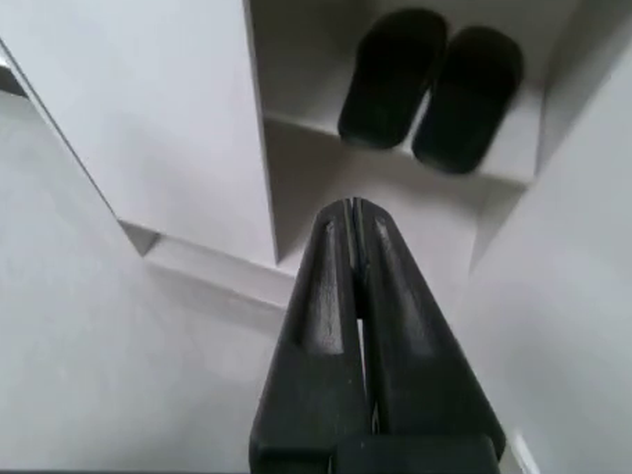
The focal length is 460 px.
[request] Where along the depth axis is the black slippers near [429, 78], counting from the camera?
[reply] 17.2 inches
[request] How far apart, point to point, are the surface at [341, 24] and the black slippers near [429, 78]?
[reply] 5.0 inches
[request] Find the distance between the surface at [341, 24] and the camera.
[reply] 19.3 inches
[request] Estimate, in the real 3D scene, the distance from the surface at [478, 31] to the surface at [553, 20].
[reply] 2.7 inches
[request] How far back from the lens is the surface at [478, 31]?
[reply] 17.9 inches
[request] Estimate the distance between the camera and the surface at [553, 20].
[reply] 16.9 inches
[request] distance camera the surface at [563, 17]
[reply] 16.6 inches
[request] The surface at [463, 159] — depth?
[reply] 15.9 inches
